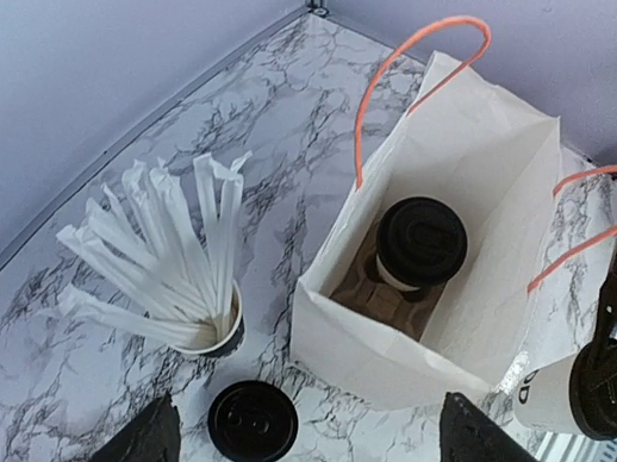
Tell me whether the jaws would still fall short of the bag at x=479, y=151 once pushed 20 centimetres along their axis. (yes/no)
yes
Estimate the left/right move needed to align the gripper with the bag at x=479, y=151. Answer in cm. Roughly is fine. Spell it out.
fifteen centimetres right
